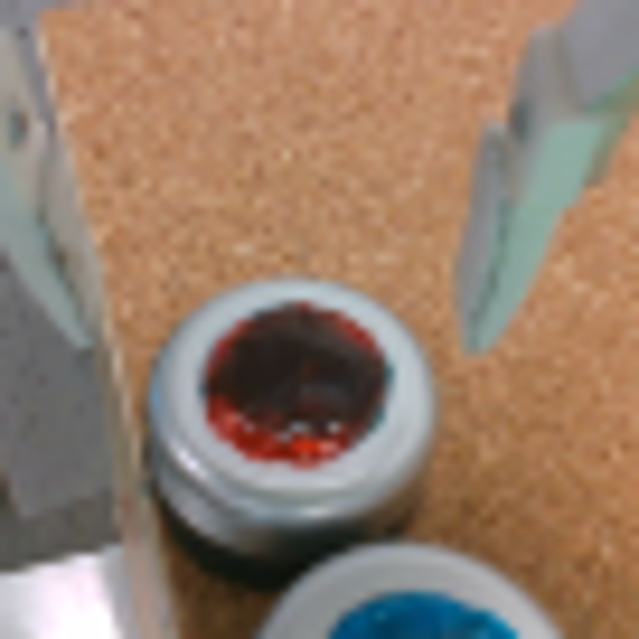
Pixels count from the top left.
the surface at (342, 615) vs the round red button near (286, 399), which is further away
The round red button near (286, 399).
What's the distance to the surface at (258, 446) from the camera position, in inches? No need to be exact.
8 inches.
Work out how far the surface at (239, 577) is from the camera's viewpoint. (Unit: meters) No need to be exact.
0.23 meters.
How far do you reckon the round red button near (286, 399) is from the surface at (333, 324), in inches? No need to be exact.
1 inch.
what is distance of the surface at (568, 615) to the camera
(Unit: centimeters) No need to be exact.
24 centimeters.
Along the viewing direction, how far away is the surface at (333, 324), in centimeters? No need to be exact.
23 centimeters.
